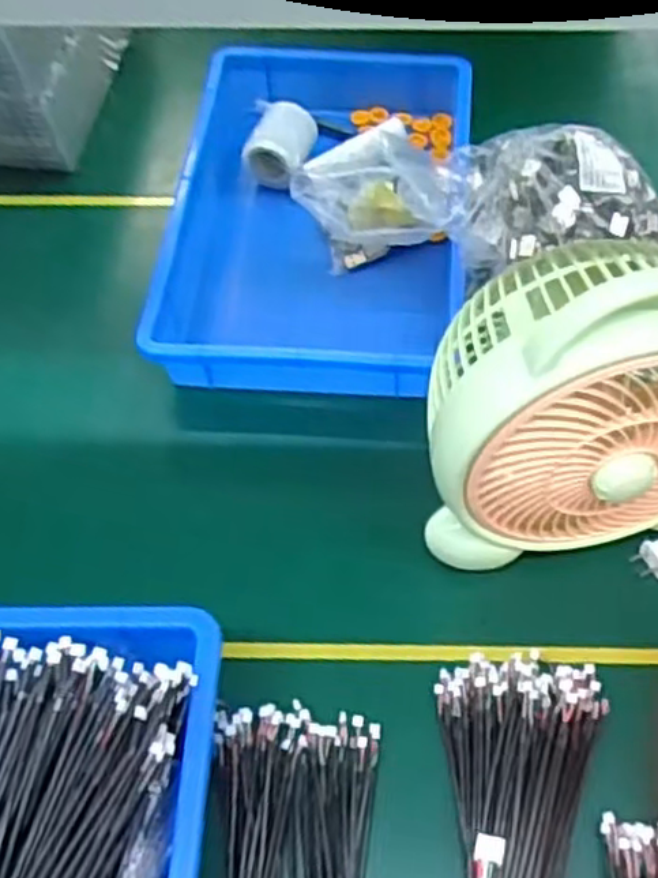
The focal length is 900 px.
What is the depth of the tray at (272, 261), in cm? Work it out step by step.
Endpoints: (304, 50), (304, 393)
Physical size ≈ 29.2 cm
Size in pixels = 393 − 50 = 343 px
Distance = focal length × physical size ÷ size in pixels = 900 × 29.2 ÷ 343 = 76.6 cm
